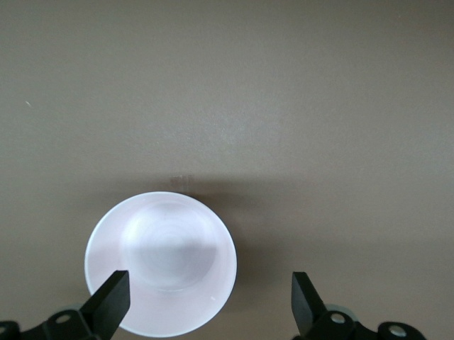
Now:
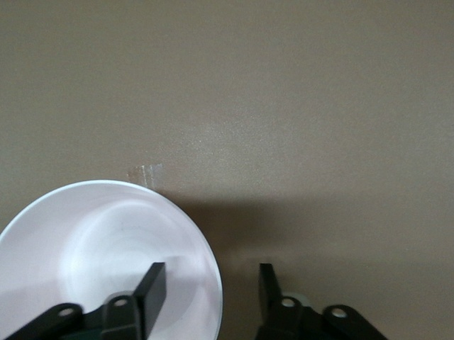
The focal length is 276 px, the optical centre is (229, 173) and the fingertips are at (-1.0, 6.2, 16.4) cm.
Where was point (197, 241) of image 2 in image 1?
[218, 227]
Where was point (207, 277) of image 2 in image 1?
[225, 249]
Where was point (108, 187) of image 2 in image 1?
[158, 195]
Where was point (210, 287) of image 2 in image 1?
[227, 254]
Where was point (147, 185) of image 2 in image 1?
[183, 190]
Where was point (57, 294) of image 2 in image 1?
[118, 259]
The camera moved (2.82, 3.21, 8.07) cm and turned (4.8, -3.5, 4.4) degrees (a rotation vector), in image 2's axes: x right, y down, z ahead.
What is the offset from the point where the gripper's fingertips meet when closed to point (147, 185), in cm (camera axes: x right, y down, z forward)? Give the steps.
In image 1: (183, 190)
Lens distortion: small
With the camera's turn undone = (183, 190) rotated by (-4.8, 3.5, -4.4) degrees = (202, 216)
Parallax in x = 202 - 147 = 55 px
Pixels from centre = 202 - 229 = -27 px
Depth = (focal length * move right - pixels from centre * move ahead) / parallax = (276 * 2.82 - (-27) * 8.07) / 55 = (778.32 - (-217.89)) / 55 = 996.21 / 55 = 18.1 cm
Right of the camera = (x - centre x) * depth / focal length = (147 - 229) * 18.1 / 276 = -5.4 cm
Down from the camera = (y - centre y) * depth / focal length = (185 - 173) * 18.1 / 276 = 0.8 cm
Offset = (right, down, depth) - fingertips = (-5.4, 0.8, 18.1) - (-1.0, 6.2, 16.4) = (-4.4, -5.4, 1.7) cm
Between the fingers? no
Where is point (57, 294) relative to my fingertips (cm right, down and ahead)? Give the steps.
In image 1: (118, 259)
Lens distortion: small
With the camera's turn undone = (118, 259) rotated by (-4.8, 3.5, -4.4) degrees = (142, 291)
Parallax in x = 142 - 57 = 85 px
Pixels from centre = 142 - 229 = -87 px
Depth = (focal length * move right - pixels from centre * move ahead) / parallax = (276 * 2.82 - (-87) * 8.07) / 85 = (778.32 - (-702.09)) / 85 = 1480.41 / 85 = 17.4 cm
Right of the camera: about -11.0 cm
Down from the camera: about 7.8 cm
Offset = (right, down, depth) - fingertips = (-11.0, 7.8, 17.4) - (-1.0, 6.2, 16.4) = (-10.0, 1.6, 1.0) cm
Between the fingers? no
